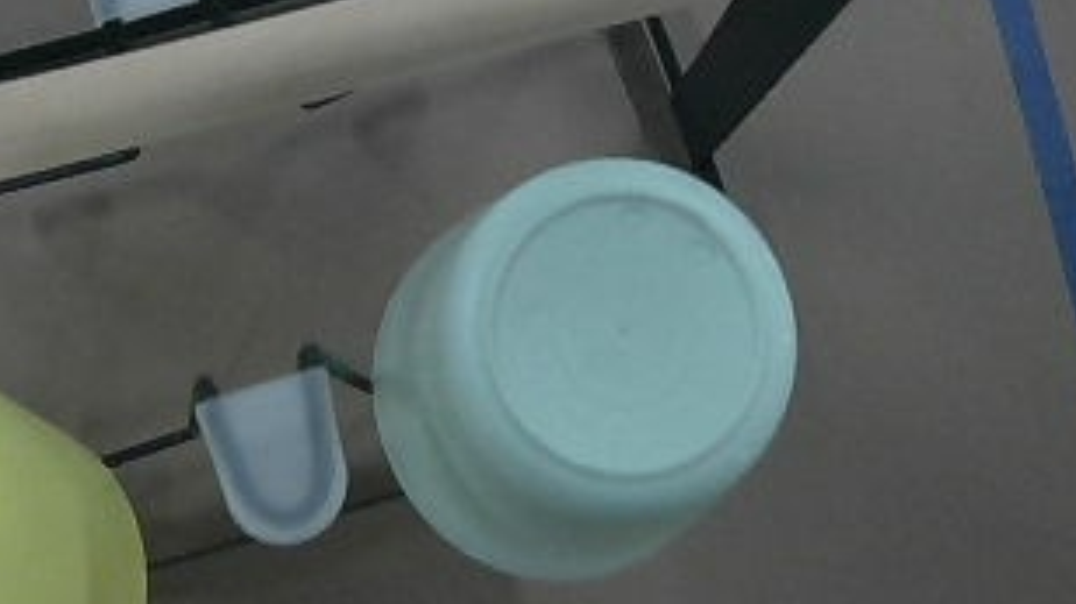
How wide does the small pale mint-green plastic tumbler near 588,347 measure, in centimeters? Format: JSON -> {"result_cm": 6.0}
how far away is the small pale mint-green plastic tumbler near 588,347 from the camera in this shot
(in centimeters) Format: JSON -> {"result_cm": 25.7}
